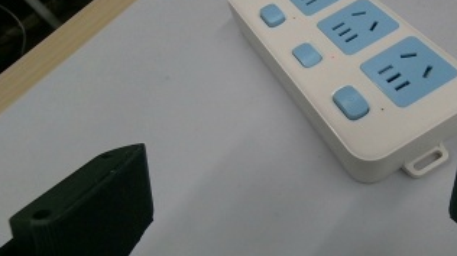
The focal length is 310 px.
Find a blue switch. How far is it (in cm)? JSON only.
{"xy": [349, 99], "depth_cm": 15.4}
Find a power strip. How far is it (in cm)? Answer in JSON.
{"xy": [385, 94], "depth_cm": 15.4}
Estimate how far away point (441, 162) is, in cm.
15.8
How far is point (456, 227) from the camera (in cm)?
14.5
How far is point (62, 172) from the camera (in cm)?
21.3
